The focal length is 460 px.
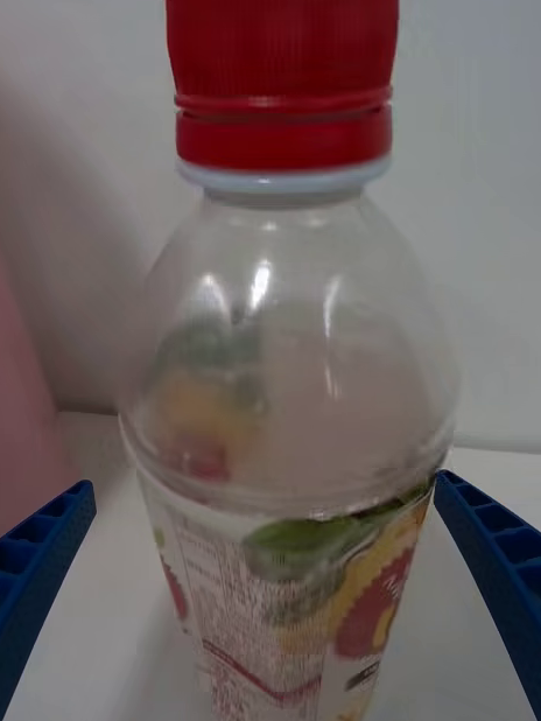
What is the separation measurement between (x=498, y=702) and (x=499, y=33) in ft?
0.804

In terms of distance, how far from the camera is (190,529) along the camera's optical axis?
86mm

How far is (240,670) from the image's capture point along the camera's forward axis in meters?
0.120

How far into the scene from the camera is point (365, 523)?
81mm

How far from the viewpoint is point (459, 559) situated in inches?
8.43

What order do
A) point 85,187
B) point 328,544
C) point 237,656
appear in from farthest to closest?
1. point 85,187
2. point 237,656
3. point 328,544

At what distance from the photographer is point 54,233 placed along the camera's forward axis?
23.3cm

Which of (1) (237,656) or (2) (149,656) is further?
(2) (149,656)

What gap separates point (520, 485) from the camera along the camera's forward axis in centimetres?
24.9

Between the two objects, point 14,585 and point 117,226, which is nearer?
point 14,585

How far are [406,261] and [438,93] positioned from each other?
7.1cm

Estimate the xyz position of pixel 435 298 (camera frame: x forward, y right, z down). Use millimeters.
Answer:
(228, 82, -31)

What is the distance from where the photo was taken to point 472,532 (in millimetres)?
119

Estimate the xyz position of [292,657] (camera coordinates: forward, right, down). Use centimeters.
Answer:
(10.3, 0.5, 6.8)

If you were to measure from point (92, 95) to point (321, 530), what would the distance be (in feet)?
0.662

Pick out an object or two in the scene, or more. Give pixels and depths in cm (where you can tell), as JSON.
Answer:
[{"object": "label", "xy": [302, 613], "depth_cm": 9.2}, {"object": "bottle", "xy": [290, 449]}, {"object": "red cap", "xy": [281, 70]}]

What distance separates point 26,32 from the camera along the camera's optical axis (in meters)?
0.182
